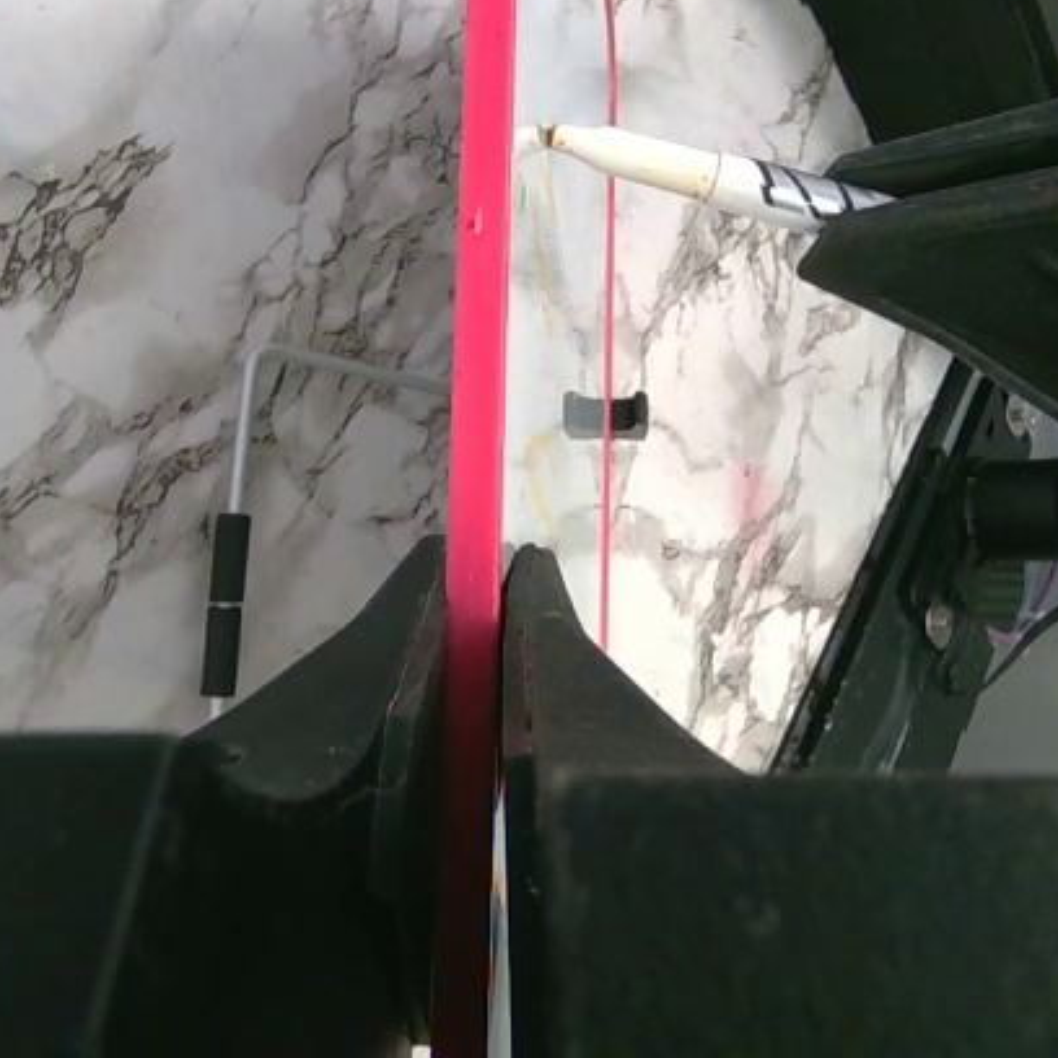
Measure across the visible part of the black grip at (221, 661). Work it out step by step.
Real size ~ 2.6 cm
Endpoints: (218, 697), (226, 606)
Apparent size = sqrt((226 - 218)**2 + (697 - 606)**2) = 91 px
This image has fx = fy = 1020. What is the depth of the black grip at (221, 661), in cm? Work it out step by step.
Distance from the camera = focal length * real size / apparent size = 1020 * 2.6 / 91 = 29.1 cm
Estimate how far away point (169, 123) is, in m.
0.30
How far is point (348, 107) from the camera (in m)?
0.35
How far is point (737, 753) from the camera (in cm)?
47.0
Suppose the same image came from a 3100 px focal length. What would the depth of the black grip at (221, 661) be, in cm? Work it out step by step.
Distance from the camera = focal length * real size / apparent size = 3100 * 2.6 / 91 = 88.6 cm
